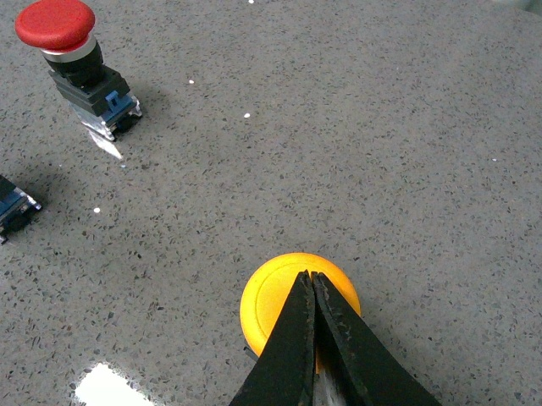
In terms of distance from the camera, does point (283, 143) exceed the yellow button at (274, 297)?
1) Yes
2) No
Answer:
1)
